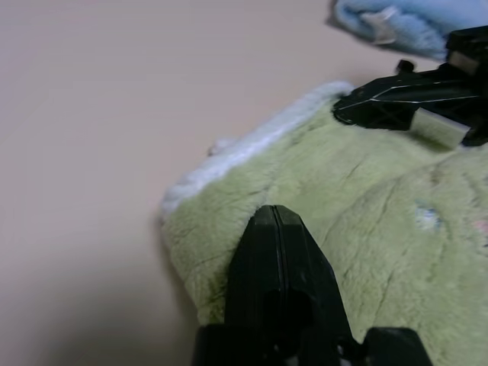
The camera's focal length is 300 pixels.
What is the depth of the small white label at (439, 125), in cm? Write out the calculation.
Real span ~ 1.3 cm
Endpoints: (434, 140), (443, 118)
Span in pixels = sqrt((443 - 434)**2 + (140 - 118)**2) = 24 px
Distance = focal length * real span / span in pixels = 300 * 1.3 / 24 = 16.2 cm
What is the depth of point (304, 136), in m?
0.200
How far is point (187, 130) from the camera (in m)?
0.187
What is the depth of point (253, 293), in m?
0.100
